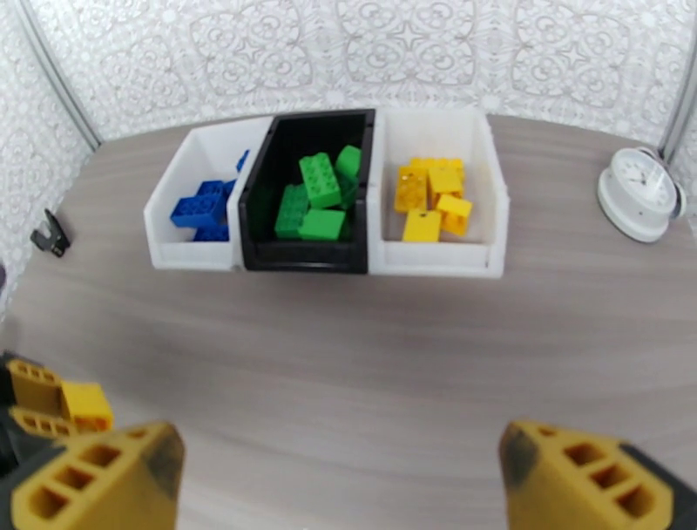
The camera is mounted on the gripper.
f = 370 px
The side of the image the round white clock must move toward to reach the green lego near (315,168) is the left.
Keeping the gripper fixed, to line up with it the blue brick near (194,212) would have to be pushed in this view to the right.
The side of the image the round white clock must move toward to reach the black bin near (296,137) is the left.
